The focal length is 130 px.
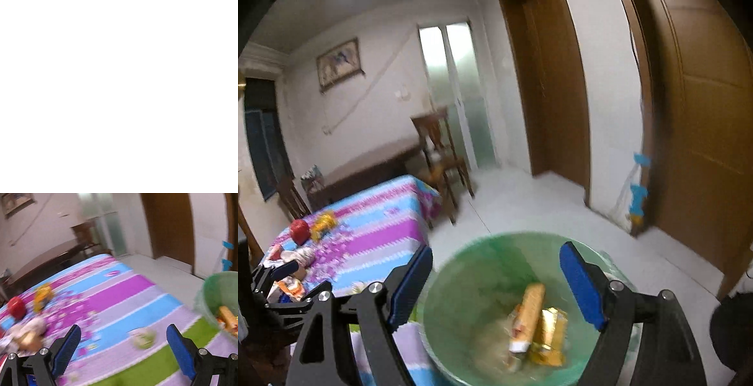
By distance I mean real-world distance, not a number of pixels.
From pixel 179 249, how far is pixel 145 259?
621 millimetres

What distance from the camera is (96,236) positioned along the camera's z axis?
192.2 cm

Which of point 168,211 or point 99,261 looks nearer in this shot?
point 99,261

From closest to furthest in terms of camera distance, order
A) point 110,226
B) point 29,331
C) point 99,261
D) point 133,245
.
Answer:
point 29,331 < point 99,261 < point 110,226 < point 133,245

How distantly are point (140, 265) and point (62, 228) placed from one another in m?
1.425

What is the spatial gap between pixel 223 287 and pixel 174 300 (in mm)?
182

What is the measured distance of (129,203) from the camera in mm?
1798

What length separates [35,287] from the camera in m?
0.488

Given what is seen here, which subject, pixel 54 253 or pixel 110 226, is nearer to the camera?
pixel 54 253

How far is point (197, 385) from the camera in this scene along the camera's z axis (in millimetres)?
39

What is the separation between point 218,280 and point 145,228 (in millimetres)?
1819

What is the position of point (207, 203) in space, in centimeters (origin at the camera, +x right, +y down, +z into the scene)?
(80.4, -80.4, 71.9)

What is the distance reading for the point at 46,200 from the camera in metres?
1.377

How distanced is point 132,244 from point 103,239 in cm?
58.3

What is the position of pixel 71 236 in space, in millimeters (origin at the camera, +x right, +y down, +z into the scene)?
(-797, -878, 1834)

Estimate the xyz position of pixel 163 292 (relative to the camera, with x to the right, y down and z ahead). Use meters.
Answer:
(0.092, 0.006, 0.251)

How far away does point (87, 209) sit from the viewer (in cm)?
179.5

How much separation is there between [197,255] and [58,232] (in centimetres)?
202.3

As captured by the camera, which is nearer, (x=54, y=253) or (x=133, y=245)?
(x=54, y=253)

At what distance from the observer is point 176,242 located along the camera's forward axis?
161.4cm

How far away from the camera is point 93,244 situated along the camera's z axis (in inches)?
75.66

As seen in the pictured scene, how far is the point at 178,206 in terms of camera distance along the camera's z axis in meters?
1.205

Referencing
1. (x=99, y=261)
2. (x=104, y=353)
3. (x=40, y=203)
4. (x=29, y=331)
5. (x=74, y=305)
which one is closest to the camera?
(x=104, y=353)
